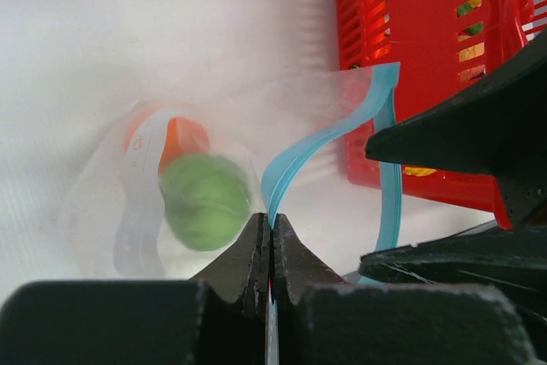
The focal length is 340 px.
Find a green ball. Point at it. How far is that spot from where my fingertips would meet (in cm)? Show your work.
Where the fingertips would meet: pixel (269, 224), depth ≈ 14.9 cm
Green ball: pixel (205, 201), depth ≈ 34.0 cm
Ahead = object depth - fingertip depth = 34.0 - 14.9 = 19.1 cm
Right of the fingertips ≈ -6.5 cm
Down from the fingertips ≈ 0.1 cm
Total distance = √(ahead² + right² + down²) = √(19.1² + (-6.5)² + 0.1²) = 20.2 cm
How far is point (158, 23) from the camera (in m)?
0.36
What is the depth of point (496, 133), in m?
0.18
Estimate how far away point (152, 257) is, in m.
0.34
